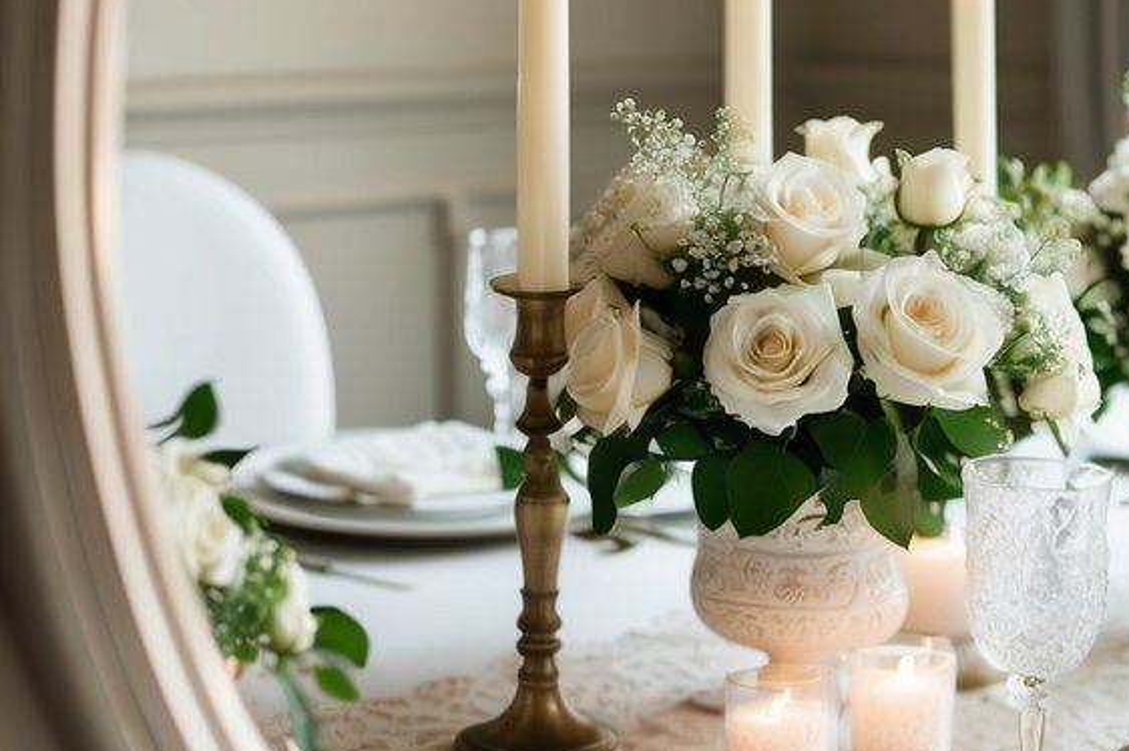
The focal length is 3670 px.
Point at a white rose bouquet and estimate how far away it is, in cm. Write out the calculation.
Position in the image: (812, 326)
Opposite edges: (567, 326), (1085, 334)
Span in pixels = sqrt((1085 - 567)**2 + (334 - 326)**2) = 518 px
Real span ~ 23.3 cm
Distance from the camera = focal length * real span / span in pixels = 3670 * 23.3 / 518 = 165.1 cm
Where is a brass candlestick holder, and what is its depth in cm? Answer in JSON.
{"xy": [541, 565], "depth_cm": 156.2}
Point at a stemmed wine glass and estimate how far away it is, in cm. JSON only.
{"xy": [1033, 621], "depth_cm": 169.7}
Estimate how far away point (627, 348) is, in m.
1.59
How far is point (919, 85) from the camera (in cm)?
163.9
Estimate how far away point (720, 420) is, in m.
1.65
